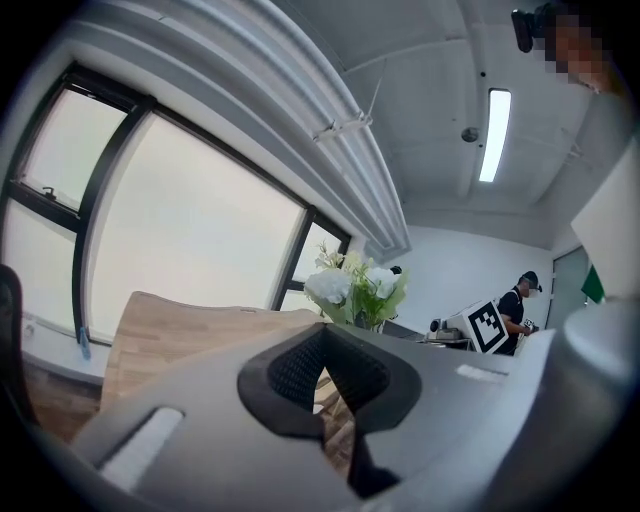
I'm wondering how far the flowers at (357, 288) is from pixel (402, 165). Round it. Tell me briefly. Answer: ~285cm
What's the depth of pixel (387, 251) in this frame? Round it. Tell me briefly. Answer: About 283cm from the camera.
Nearer to camera: pixel (340, 119), or the flowers at (357, 288)? Answer in a sentence. Answer: The flowers at (357, 288) are the nearer one.
Guess how far pixel (402, 165) is from the lens. Round it. Answer in a sentence. Answer: I'd say 220cm.
Can you see whether pixel (453, 208) or pixel (289, 186) is farther from the camera? Tell me briefly. Answer: Farther: pixel (453, 208)
Please verify whether the lens is less than 80cm from pixel (387, 220). (Y/N) Answer: N.
dist pixel (337, 122) to pixel (387, 220)? Round it. Tell me briefly. Answer: 137cm or so.
